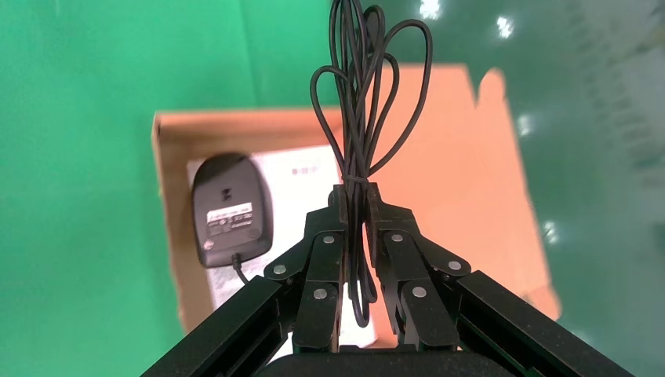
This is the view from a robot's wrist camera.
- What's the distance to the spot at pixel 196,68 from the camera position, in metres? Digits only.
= 0.325
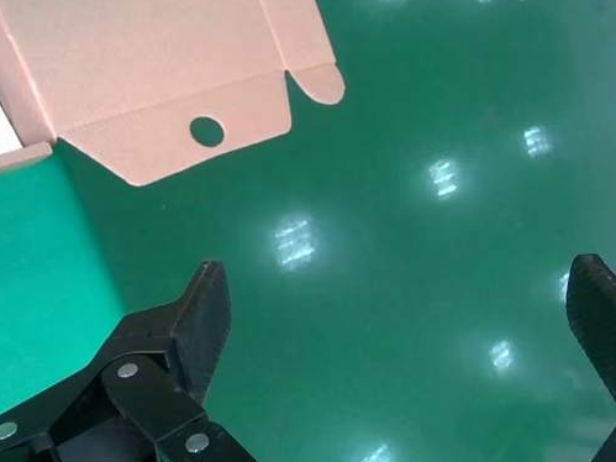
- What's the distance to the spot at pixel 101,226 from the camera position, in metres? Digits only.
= 0.394
